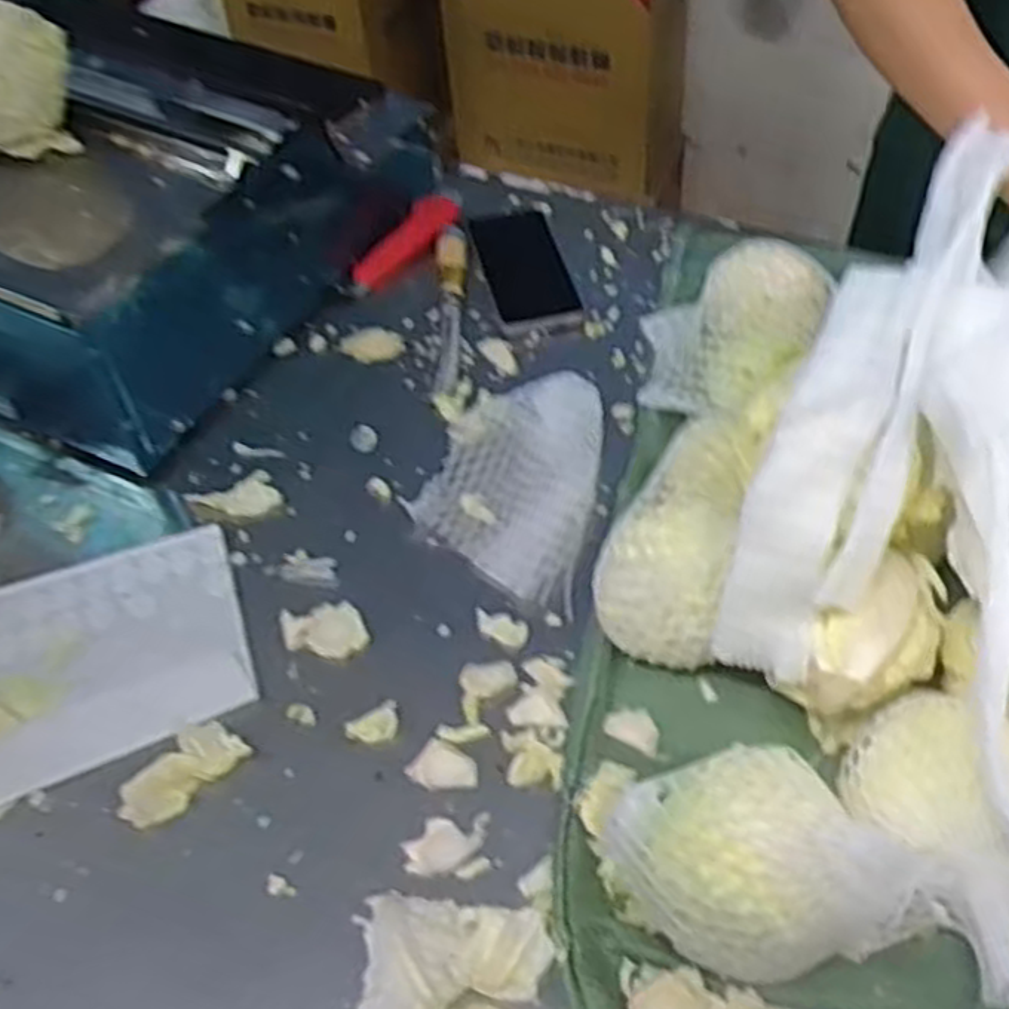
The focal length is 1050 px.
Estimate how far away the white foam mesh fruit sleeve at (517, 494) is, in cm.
79.9
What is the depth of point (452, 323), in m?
0.909
